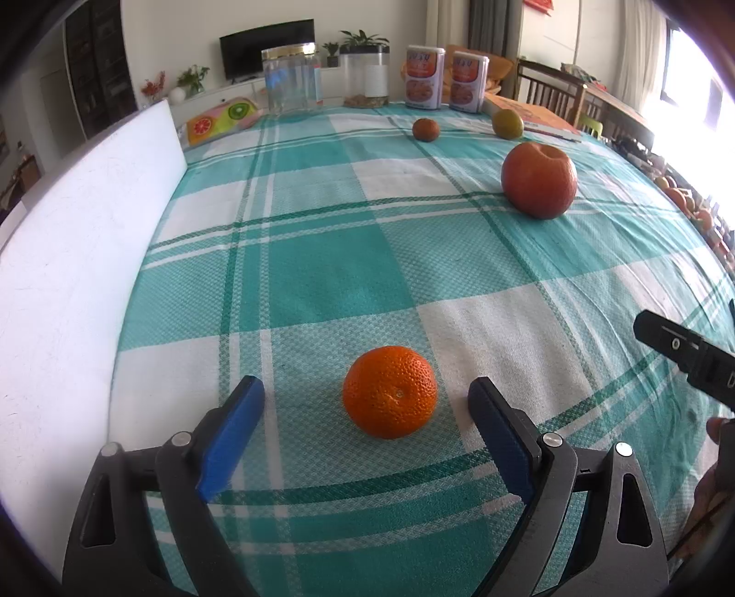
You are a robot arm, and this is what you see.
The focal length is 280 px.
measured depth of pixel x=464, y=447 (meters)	0.096
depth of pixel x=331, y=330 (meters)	0.130
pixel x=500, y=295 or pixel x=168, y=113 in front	pixel x=500, y=295
